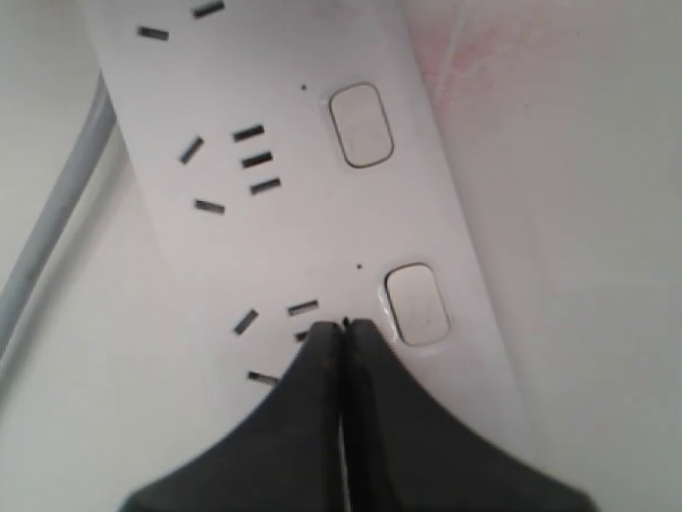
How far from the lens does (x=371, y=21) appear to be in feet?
0.36

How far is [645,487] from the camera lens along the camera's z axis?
143 millimetres

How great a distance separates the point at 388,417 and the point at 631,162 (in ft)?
0.30

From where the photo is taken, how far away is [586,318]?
0.454 ft

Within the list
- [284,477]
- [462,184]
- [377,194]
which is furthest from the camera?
[462,184]

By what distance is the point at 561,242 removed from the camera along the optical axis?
0.14 m

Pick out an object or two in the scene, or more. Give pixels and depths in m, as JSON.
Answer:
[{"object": "power strip", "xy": [285, 226], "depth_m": 0.119}]

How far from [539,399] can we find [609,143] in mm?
65

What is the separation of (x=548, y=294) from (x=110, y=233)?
0.377 ft

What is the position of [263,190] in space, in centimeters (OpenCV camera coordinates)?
(-1.6, -1.4, 11.8)

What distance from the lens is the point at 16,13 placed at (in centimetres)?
14.6

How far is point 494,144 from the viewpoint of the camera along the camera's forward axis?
0.13m

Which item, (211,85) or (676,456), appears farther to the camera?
(676,456)

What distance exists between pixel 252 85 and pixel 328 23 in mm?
20

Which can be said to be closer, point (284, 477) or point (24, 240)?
point (284, 477)

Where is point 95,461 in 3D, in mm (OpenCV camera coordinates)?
(-70, 58, 162)

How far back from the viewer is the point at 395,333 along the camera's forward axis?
11.9 centimetres

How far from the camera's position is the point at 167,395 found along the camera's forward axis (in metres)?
0.16
